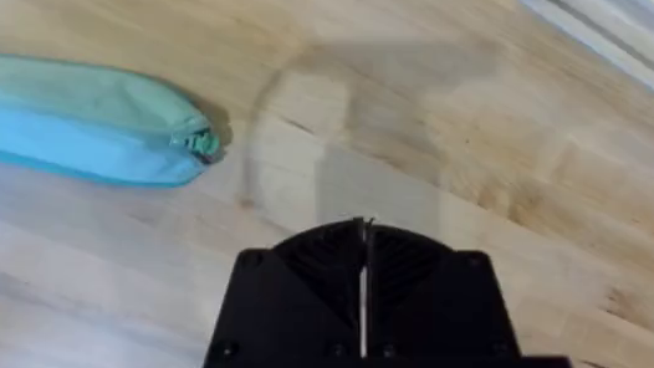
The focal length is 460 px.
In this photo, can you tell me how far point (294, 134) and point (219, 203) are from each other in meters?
0.091

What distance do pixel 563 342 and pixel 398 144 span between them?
10.77 inches

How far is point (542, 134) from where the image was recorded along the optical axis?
0.411 meters

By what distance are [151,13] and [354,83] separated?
0.174 m

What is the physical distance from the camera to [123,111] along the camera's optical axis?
328 millimetres

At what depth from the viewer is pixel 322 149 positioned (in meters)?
0.407

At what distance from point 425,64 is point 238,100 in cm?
16.6

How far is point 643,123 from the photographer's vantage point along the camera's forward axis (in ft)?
1.352

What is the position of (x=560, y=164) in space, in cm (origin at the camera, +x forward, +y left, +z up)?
(41.7, -22.1, 1.8)

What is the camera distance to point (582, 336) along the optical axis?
0.453m

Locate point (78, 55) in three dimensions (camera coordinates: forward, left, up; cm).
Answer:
(38.4, 20.0, 10.4)

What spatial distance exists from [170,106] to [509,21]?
290 millimetres

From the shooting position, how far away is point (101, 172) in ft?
1.179

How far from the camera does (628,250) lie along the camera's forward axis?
43.6cm

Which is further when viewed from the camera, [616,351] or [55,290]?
[616,351]

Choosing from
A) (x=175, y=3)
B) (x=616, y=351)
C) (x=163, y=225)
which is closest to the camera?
(x=175, y=3)

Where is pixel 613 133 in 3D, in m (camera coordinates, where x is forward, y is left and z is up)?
(0.413, -0.271, 0.048)

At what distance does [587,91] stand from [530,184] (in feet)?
0.326

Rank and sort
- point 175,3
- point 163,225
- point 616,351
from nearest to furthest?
point 175,3, point 163,225, point 616,351

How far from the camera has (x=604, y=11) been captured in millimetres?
380

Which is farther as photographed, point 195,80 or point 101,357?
point 101,357

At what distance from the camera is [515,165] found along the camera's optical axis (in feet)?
1.364

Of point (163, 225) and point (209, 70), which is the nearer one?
point (209, 70)
